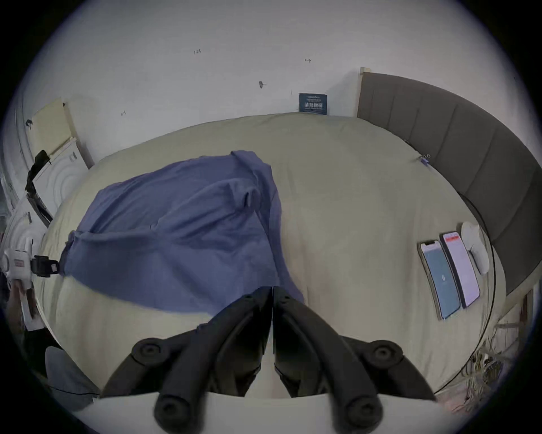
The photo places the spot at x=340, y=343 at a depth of 4.7 cm.
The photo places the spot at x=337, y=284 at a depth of 18.0 cm.
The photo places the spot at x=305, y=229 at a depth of 23.6 cm.
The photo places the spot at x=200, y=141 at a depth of 52.9 cm.
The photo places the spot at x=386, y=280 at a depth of 17.2 cm.
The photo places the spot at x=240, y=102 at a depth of 76.9 cm.
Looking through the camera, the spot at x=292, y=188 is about 29.6 cm away.
